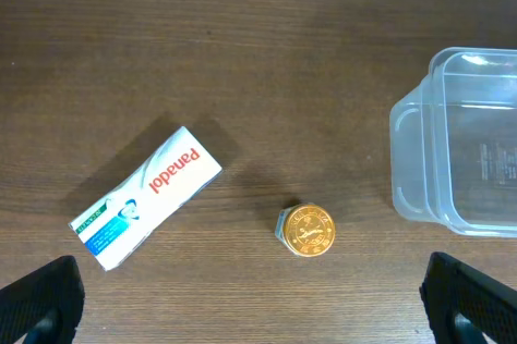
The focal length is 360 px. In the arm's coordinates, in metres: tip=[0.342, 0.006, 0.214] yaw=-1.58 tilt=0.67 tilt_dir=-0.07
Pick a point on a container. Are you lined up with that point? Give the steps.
Container: at (499, 120)
Going straight down, the gripper lands at: (241, 240)
Gap right in the image ≈ 0.254 m
Gap up in the image ≈ 0.118 m
Image right, in the arm's axes = (cos(yaw), sin(yaw)) = (cos(-1.58), sin(-1.58)) = (-0.009, -1.000)
Image up, in the arm's axes = (-sin(yaw), cos(yaw)) = (1.000, -0.009)
Move = gap right * image right + gap up * image up = 0.254 * (-0.009, -1.000) + 0.118 * (1.000, -0.009) = (0.116, -0.255) m
Goal = tip + move = (0.342, 0.006) + (0.116, -0.255) = (0.458, -0.249) m
Length of the move = sqrt(0.116^2 + (-0.255)^2) = 0.280 m
Lined up (within 0.02 m)? 0.280 >= 0.02, so no
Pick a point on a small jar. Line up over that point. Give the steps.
Small jar: at (304, 231)
Going straight down, the gripper lands at: (241, 240)
Gap right in the image ≈ 0.047 m
Gap up in the image ≈ 0.009 m
Image right, in the arm's axes = (cos(yaw), sin(yaw)) = (cos(-1.58), sin(-1.58)) = (-0.009, -1.000)
Image up, in the arm's axes = (-sin(yaw), cos(yaw)) = (1.000, -0.009)
Move = gap right * image right + gap up * image up = 0.047 * (-0.009, -1.000) + 0.009 * (1.000, -0.009) = (0.009, -0.047) m
Goal = tip + move = (0.342, 0.006) + (0.009, -0.047) = (0.351, -0.041) m
Length of the move = sqrt(0.009^2 + (-0.047)^2) = 0.048 m
Already lined up (within 0.02 m)? 0.048 >= 0.02, so no
